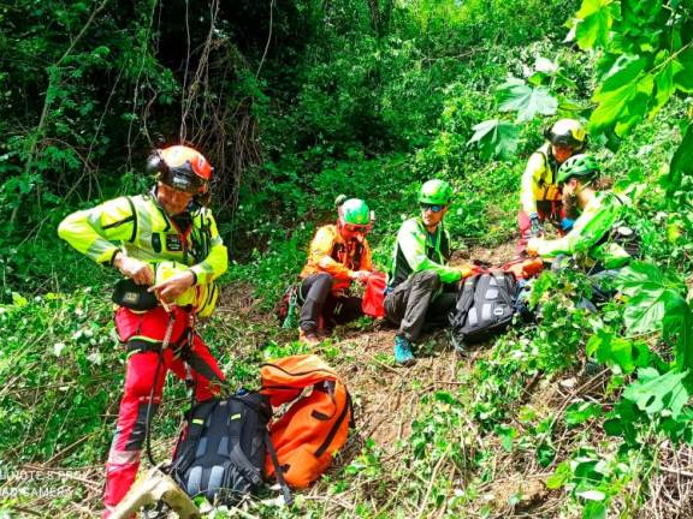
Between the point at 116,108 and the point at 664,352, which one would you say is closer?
the point at 664,352

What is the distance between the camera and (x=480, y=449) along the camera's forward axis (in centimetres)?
332

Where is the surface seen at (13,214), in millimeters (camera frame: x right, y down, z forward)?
(-4040, -550, 7342)

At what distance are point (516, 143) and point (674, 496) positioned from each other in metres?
1.99

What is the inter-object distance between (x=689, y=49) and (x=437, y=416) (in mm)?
2829

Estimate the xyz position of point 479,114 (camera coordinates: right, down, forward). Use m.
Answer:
(2.05, -2.23, 8.94)

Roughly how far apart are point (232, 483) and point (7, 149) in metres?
6.59

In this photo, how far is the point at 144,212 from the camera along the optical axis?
3.71 metres

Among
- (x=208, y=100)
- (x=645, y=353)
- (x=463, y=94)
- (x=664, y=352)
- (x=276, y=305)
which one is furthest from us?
(x=463, y=94)

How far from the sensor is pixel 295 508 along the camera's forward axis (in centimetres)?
342

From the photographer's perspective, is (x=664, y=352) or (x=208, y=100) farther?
(x=208, y=100)

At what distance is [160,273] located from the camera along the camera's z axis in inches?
141

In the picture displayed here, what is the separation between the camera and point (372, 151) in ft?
32.6

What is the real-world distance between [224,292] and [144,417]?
371 centimetres

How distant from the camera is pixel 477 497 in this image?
301cm

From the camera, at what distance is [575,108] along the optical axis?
4.57ft

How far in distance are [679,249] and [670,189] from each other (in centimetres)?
136

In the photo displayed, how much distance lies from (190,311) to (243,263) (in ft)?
14.3

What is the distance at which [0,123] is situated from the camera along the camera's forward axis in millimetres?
7824

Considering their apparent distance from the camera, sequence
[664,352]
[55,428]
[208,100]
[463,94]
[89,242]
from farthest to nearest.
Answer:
[463,94], [208,100], [55,428], [89,242], [664,352]

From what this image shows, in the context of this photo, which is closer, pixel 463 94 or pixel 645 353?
pixel 645 353

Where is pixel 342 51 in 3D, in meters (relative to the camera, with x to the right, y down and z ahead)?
(-0.07, -3.60, 10.14)

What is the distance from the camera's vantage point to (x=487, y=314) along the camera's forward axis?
454cm
